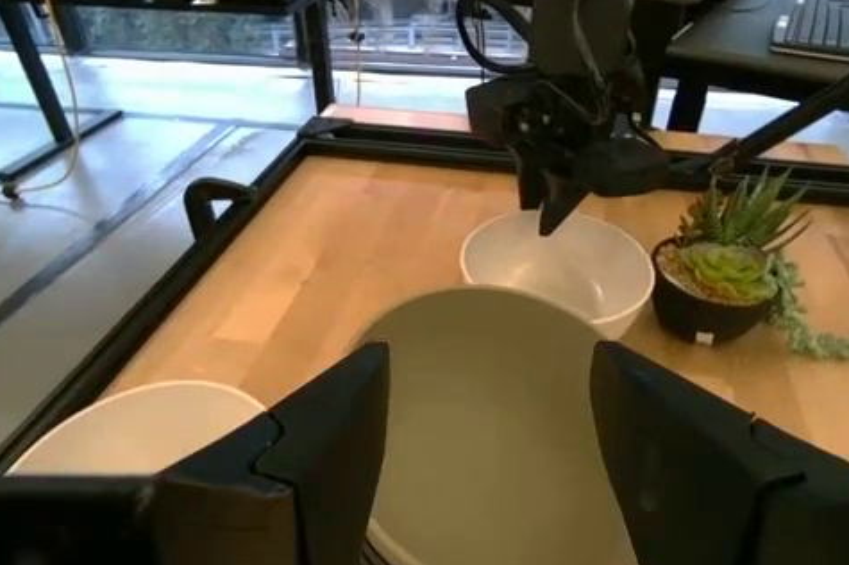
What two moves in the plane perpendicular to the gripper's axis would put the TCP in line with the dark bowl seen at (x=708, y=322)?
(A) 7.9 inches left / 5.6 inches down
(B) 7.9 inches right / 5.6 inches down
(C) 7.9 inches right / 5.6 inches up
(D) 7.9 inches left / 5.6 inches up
B

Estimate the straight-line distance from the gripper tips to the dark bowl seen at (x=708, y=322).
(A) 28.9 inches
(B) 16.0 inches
B

